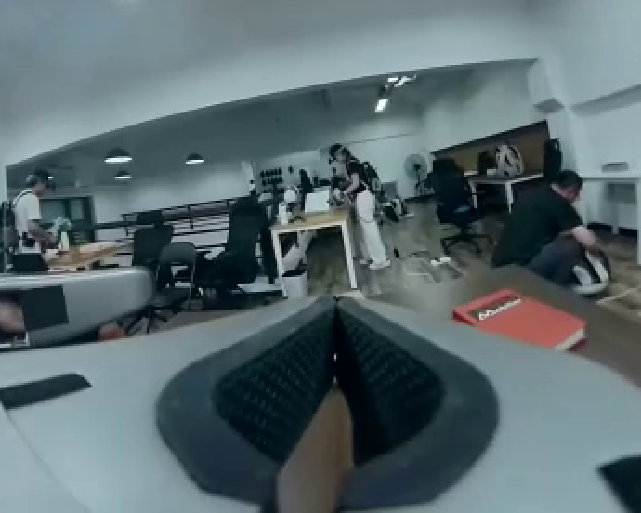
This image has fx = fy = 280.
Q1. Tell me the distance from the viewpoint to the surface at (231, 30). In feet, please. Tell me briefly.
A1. About 7.1 ft.

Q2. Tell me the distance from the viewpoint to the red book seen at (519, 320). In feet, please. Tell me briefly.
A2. About 1.7 ft.

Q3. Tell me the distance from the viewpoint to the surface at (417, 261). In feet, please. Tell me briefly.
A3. About 10.0 ft.

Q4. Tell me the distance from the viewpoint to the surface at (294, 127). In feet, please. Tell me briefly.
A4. About 15.3 ft.

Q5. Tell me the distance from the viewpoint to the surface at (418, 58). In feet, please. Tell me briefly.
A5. About 6.9 ft.

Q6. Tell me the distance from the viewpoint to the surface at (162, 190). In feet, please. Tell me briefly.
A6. About 16.8 ft.

